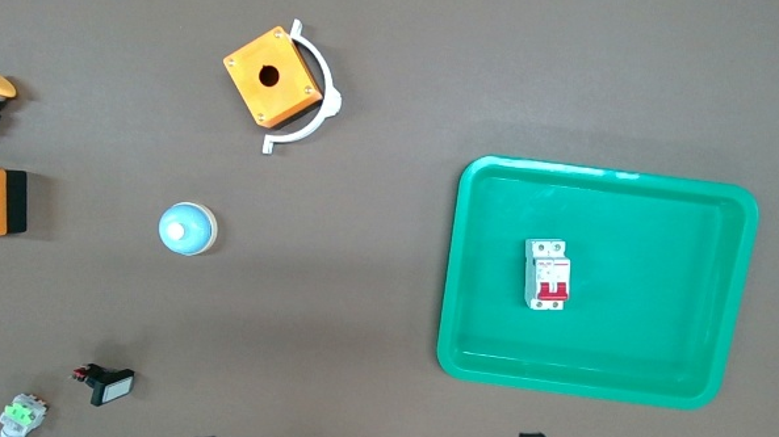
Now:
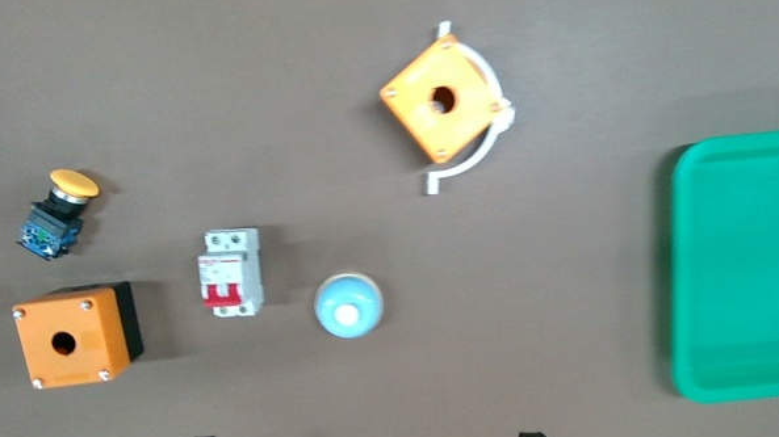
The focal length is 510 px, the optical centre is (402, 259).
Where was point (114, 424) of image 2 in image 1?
out of view
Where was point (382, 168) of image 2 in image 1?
[236, 126]
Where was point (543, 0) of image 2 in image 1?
[383, 20]
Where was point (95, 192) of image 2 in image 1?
[12, 94]
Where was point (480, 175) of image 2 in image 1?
[311, 148]
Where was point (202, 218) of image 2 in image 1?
[92, 135]
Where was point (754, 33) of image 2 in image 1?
[552, 82]
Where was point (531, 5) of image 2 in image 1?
[373, 22]
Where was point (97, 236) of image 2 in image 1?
[10, 131]
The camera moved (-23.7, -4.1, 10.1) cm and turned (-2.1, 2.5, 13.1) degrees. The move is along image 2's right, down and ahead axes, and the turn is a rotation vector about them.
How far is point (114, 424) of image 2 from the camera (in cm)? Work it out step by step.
Same point in image 1: out of view, so can't triangulate
Depth ≈ 52.4 cm
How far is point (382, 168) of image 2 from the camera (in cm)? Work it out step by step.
Same point in image 1: (236, 126)
Lens distortion: small
Without the rotation = (236, 126) rotated by (2.1, -2.5, -13.1) degrees = (181, 149)
Shift in x = 181 - 382 = -201 px
Pixels from centre = 181 - 402 = -221 px
Depth = (focal length × move right - pixels from centre × move ahead) / shift = (510 × (-23.7) - (-221) × 10.1) / (-201) = (-12087 - (-2232.1)) / (-201) = -9854.9 / (-201) = 49.0 cm
